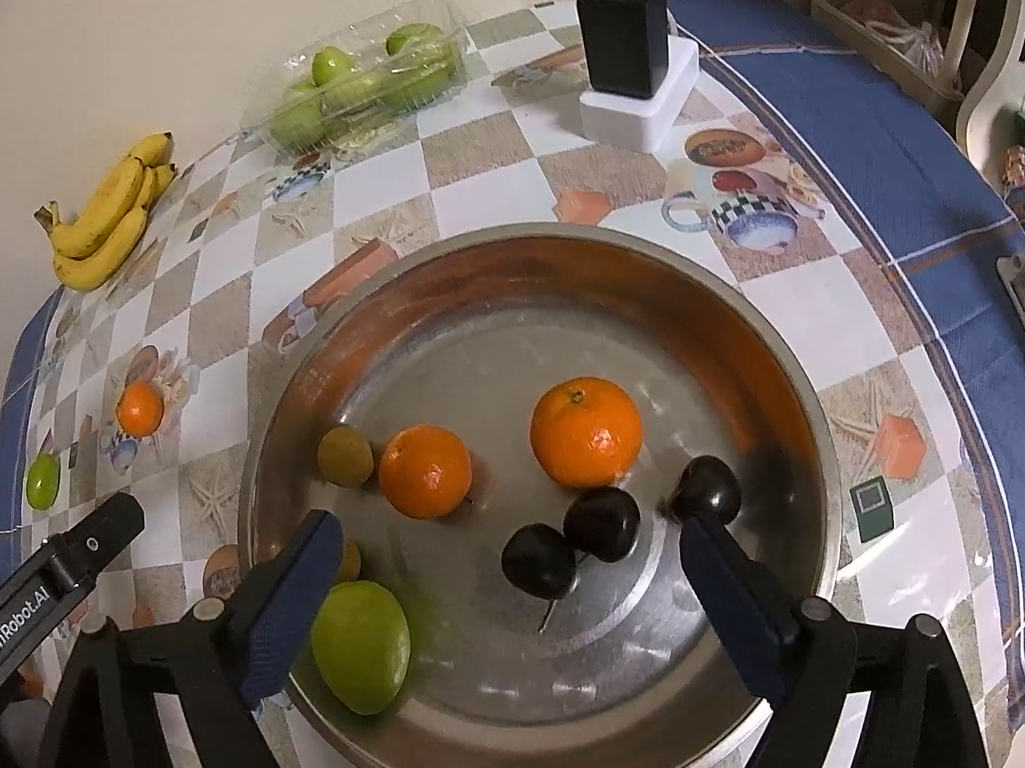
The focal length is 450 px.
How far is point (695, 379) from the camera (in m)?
0.174
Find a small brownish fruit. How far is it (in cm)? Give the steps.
Location: (345, 454)
Opposite edges: (345, 425), (345, 488)
Span in pixels = 488 - 425 = 63 px
Physical span ~ 2.7 cm
Depth = focal length * physical span / span in pixels = 450 * 2.7 / 63 = 19.3 cm
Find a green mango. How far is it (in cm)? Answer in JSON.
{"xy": [361, 648], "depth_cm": 13.8}
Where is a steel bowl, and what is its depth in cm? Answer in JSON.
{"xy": [437, 269], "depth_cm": 19.3}
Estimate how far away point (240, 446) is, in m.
0.221
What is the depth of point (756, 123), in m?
0.224
